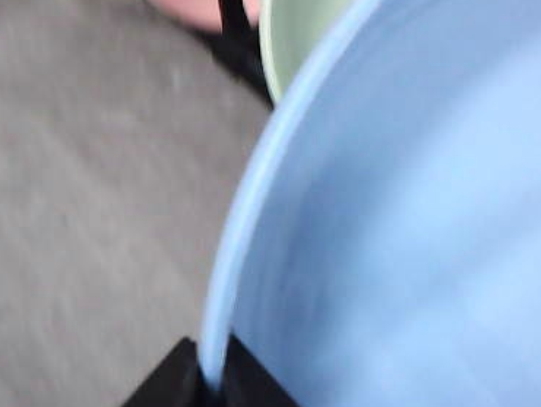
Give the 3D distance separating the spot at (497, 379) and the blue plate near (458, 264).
3.5 cm.

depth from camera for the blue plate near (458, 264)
17.0 cm.

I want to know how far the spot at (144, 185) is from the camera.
38.7 cm.

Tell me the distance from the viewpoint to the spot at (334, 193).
14.6 cm.

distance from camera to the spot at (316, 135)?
13.7 cm.

